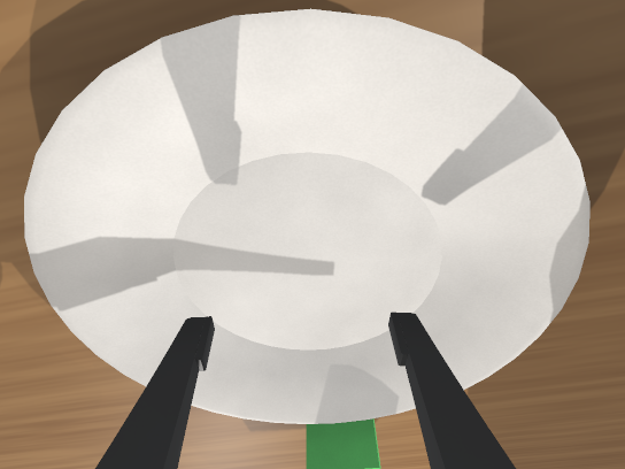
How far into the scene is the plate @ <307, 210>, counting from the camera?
12.5 cm.

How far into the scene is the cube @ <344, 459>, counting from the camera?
18.8 cm.

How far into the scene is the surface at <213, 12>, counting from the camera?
9.1 cm.

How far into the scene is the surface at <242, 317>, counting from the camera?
16.1 cm.

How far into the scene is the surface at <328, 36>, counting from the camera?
7.7 cm.

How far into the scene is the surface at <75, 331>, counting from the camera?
13.9 cm.

